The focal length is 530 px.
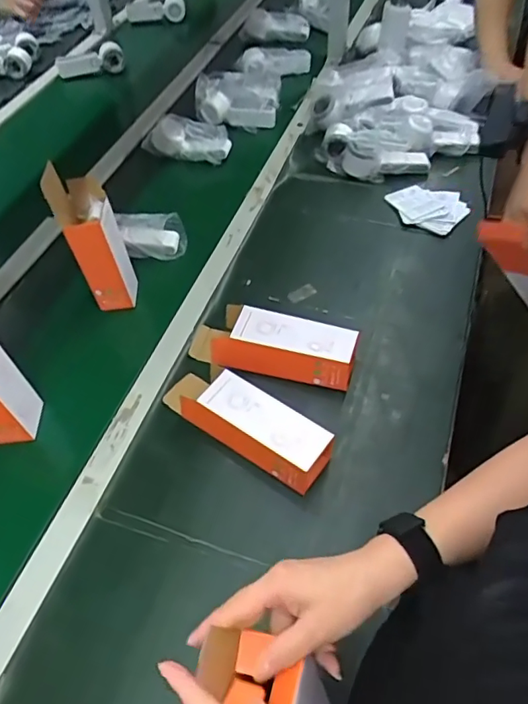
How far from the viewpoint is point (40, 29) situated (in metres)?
1.534

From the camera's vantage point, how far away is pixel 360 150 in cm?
103.4

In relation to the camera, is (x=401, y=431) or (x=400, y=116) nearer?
(x=401, y=431)

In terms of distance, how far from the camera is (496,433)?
881 mm

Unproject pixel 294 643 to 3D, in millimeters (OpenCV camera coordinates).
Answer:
(21, 203, 366)

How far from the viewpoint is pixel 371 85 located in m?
1.112

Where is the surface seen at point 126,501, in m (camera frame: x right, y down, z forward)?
(-0.174, 0.189, 0.665)

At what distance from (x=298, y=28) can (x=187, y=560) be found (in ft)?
4.575

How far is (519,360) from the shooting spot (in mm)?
792

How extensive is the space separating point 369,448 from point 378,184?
1.921 ft

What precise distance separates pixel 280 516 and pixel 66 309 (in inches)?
21.07

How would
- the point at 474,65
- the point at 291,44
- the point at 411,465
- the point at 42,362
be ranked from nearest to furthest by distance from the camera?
the point at 411,465
the point at 42,362
the point at 474,65
the point at 291,44

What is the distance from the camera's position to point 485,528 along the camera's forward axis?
1.254 feet

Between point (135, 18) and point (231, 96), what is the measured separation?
1.922ft

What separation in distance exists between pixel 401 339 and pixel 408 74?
2.572 feet

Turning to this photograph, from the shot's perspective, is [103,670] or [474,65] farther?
[474,65]

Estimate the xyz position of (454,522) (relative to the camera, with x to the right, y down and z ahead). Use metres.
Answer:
(0.142, 0.127, 0.391)

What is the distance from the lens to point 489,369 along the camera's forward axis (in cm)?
81.6

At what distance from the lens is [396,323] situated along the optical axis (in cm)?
81.4

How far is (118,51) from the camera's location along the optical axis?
131.2 cm

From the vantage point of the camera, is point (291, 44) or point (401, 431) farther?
point (291, 44)

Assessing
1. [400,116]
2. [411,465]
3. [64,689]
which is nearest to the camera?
[64,689]

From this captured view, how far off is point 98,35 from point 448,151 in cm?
99.4
